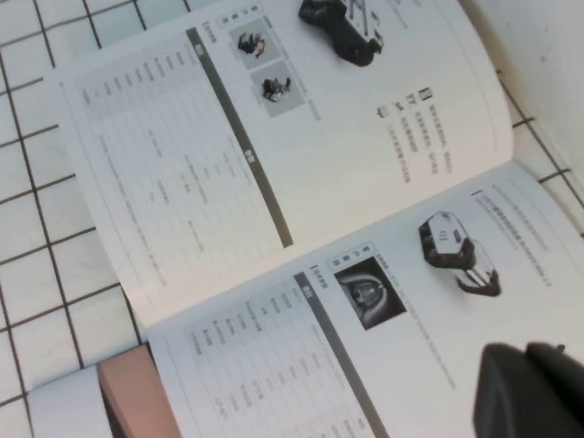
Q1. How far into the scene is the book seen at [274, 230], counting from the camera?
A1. Roughly 39.6 cm.

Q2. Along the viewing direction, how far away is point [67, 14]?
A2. Roughly 51.7 cm.

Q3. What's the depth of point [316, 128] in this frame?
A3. Roughly 41.2 cm.

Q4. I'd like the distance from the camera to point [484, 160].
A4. Roughly 43.2 cm.

